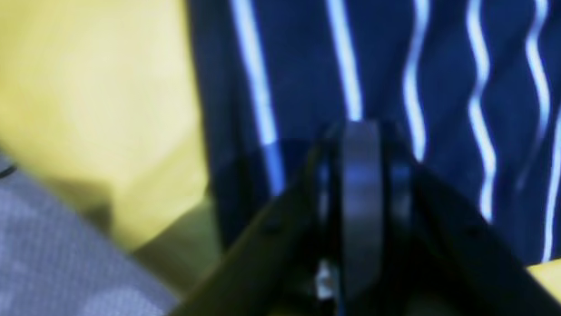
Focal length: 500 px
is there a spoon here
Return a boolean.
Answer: false
